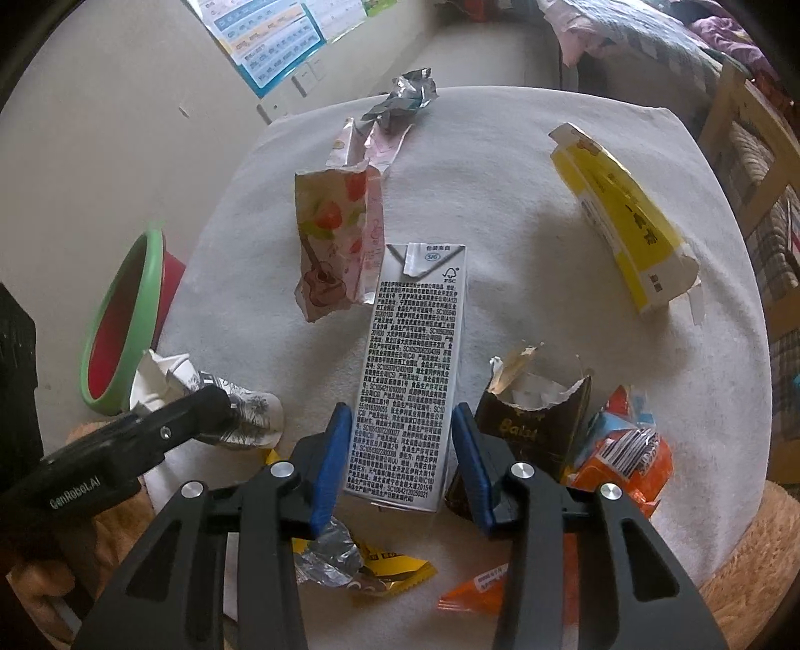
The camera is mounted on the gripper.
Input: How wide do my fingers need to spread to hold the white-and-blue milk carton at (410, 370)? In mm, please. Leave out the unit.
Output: 37
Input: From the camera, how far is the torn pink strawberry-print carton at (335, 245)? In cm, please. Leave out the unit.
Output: 13.1
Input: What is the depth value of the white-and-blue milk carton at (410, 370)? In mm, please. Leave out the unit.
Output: 115
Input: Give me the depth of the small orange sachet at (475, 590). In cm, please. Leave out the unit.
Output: 10.4
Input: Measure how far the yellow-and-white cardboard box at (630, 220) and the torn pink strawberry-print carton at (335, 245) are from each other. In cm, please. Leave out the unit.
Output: 15.2
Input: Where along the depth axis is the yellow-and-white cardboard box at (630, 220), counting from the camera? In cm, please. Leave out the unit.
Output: 12.0
